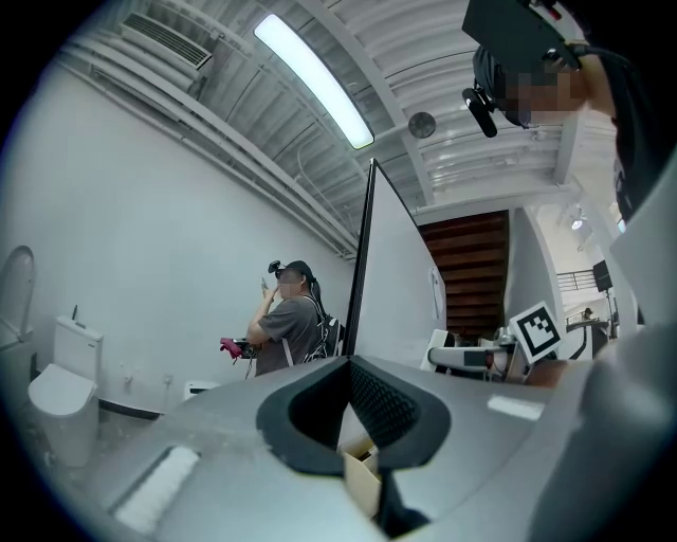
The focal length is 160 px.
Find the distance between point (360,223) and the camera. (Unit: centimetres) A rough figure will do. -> About 227 cm from the camera.
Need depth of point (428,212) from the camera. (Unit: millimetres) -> 1578 mm.
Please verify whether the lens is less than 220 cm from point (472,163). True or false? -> true
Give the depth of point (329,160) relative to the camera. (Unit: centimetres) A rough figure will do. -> 152 cm from the camera.
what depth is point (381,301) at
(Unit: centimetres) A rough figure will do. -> Looks like 35 cm.
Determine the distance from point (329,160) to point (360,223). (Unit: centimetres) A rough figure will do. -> Roughly 99 cm.
